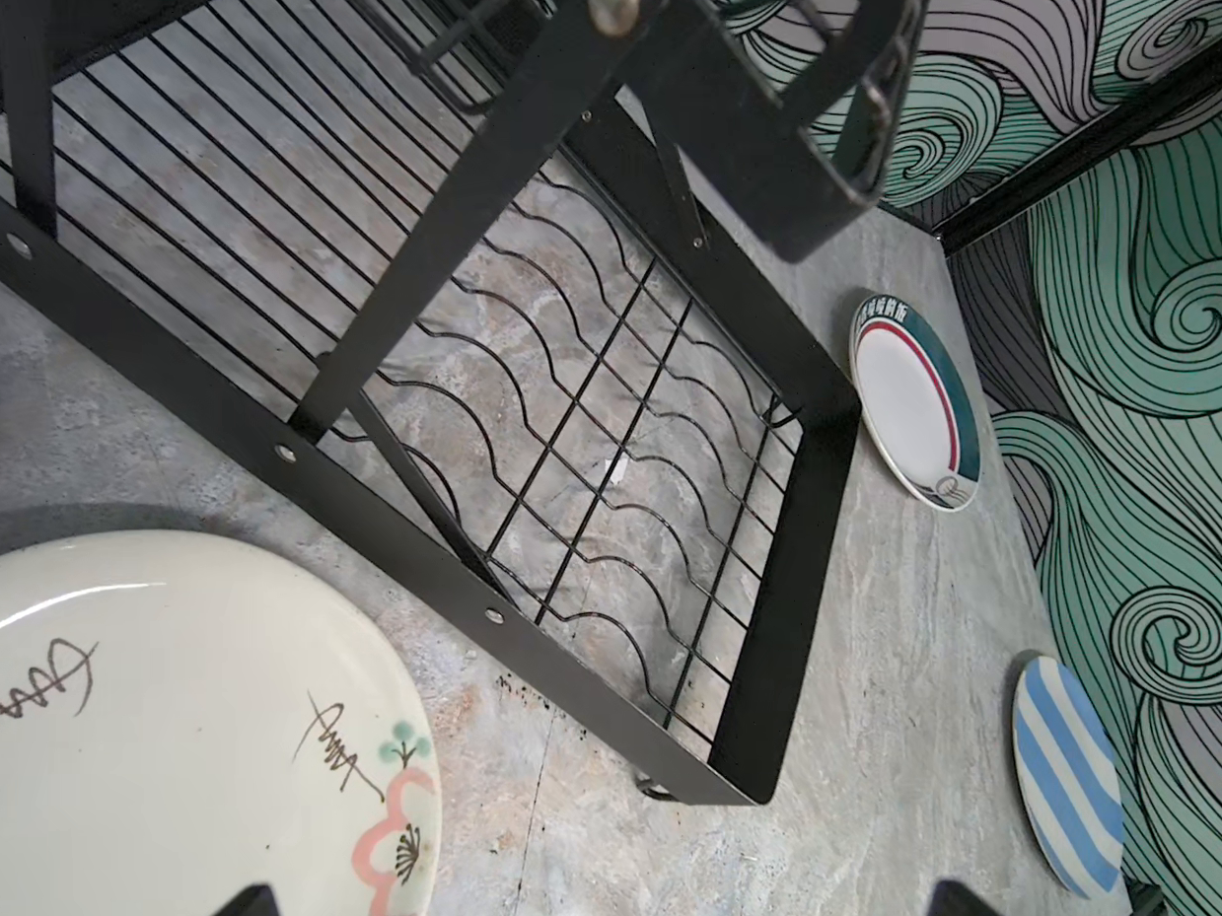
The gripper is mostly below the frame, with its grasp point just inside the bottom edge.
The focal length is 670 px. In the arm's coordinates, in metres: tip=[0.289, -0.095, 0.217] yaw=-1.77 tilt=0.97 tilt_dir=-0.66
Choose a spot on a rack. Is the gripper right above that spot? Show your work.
Rack: pixel (468, 330)
Going straight down, the gripper lands at: (303, 844)
Gap right in the picture ≈ 0.047 m
Gap up in the picture ≈ 0.233 m
Picture right, in the arm's axes = (cos(yaw), sin(yaw)) = (cos(-1.77), sin(-1.77)) = (-0.198, -0.980)
Picture up, in the arm's axes = (-sin(yaw), cos(yaw)) = (0.980, -0.198)
Move = gap right * picture right + gap up * picture up = 0.047 * (-0.198, -0.980) + 0.233 * (0.980, -0.198) = (0.219, -0.092) m
Target = tip + move = (0.289, -0.095) + (0.219, -0.092) = (0.508, -0.187) m
Distance to move = sqrt(0.219^2 + (-0.092)^2) = 0.238 m
Lined up (within 0.02 m)? 0.238 >= 0.02, so no
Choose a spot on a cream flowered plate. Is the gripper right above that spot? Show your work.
Cream flowered plate: pixel (126, 729)
Going straight down, the gripper lands at: (303, 844)
Gap right in the picture ≈ -0.065 m
Gap up in the picture ≈ 0.037 m
Picture right, in the arm's axes = (cos(yaw), sin(yaw)) = (cos(-1.77), sin(-1.77)) = (-0.198, -0.980)
Picture up, in the arm's axes = (-sin(yaw), cos(yaw)) = (0.980, -0.198)
Move = gap right * picture right + gap up * picture up = -0.065 * (-0.198, -0.980) + 0.037 * (0.980, -0.198) = (0.049, 0.056) m
Target = tip + move = (0.289, -0.095) + (0.049, 0.056) = (0.338, -0.039) m
Distance to move = sqrt(0.049^2 + 0.056^2) = 0.074 m
Lined up (within 0.02 m)? 0.074 >= 0.02, so no
